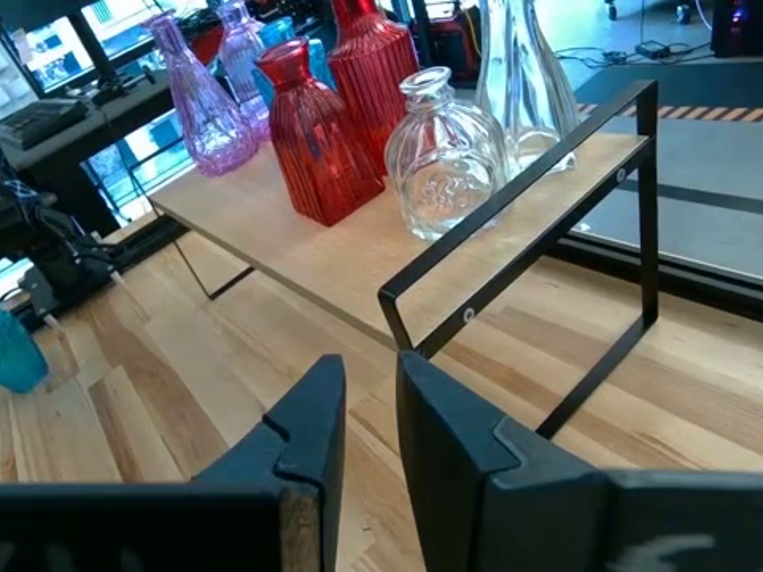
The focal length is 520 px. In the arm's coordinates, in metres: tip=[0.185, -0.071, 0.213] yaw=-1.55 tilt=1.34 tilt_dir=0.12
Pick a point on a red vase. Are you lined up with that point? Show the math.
Red vase: pixel (329, 172)
Where the gripper would land if it went straight down: below the image
Error right in the image: about -0.024 m
Error up in the image: about 0.240 m
Image right, in the arm's axes = (cos(yaw), sin(yaw)) = (cos(-1.55), sin(-1.55)) = (0.021, -1.000)
Image up, in the arm's axes = (-sin(yaw), cos(yaw)) = (1.000, 0.021)
Move = error right * image right + error up * image up = -0.024 * (0.021, -1.000) + 0.240 * (1.000, 0.021) = (0.239, 0.029) m
Target = tip + move = (0.185, -0.071) + (0.239, 0.029) = (0.424, -0.042) m
Length of the move = sqrt(0.239^2 + 0.029^2) = 0.241 m
Lined up (within 0.02 m)? 0.241 >= 0.02, so no
